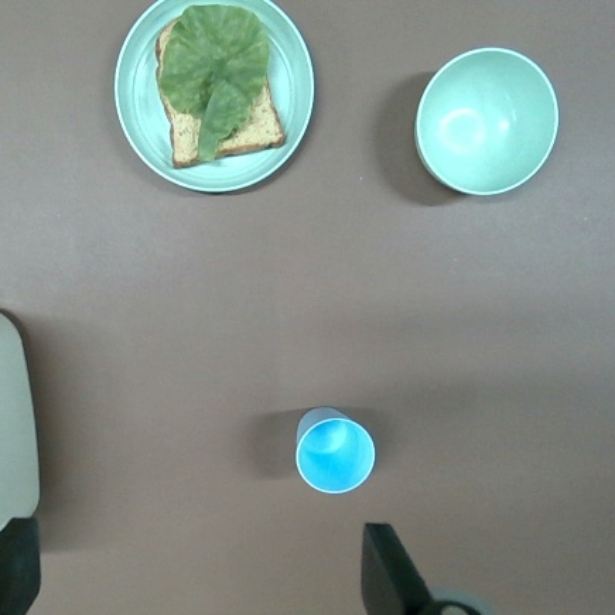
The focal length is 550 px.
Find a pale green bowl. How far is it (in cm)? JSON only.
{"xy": [488, 112], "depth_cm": 55.3}
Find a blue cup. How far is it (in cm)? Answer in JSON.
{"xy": [334, 451], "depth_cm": 60.4}
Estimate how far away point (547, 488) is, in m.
0.629
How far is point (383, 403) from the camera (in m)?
0.615
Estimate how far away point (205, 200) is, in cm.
58.3
